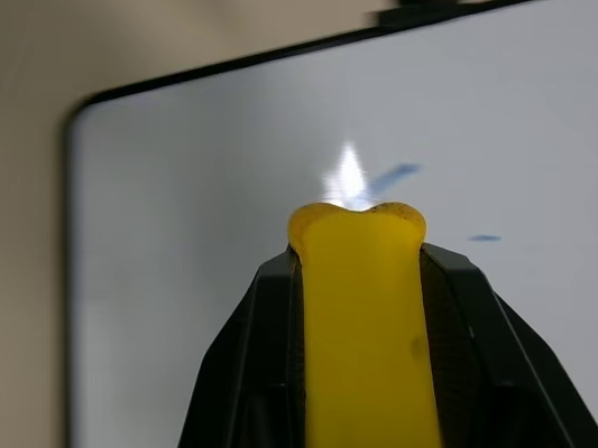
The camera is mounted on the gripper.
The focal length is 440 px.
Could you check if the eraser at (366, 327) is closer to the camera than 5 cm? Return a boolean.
false
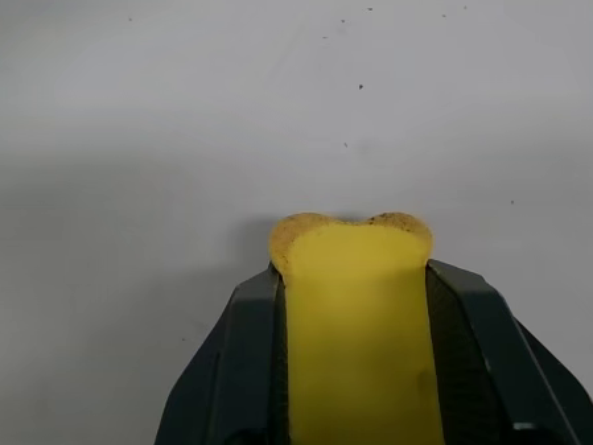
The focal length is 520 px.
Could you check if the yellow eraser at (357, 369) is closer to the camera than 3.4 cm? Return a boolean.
false
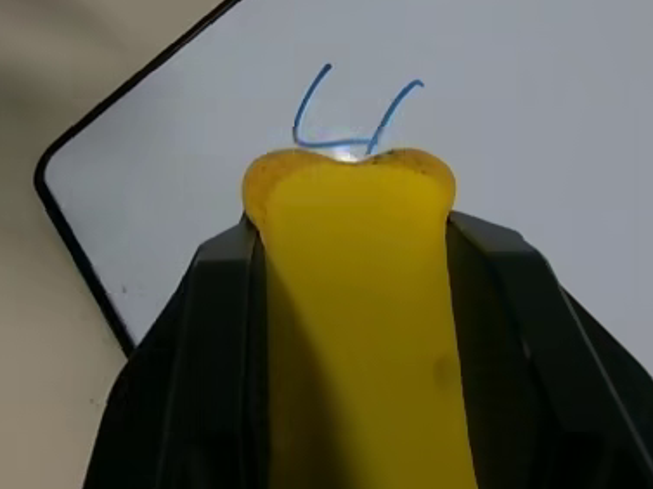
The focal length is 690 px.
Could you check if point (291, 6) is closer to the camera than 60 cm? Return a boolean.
true
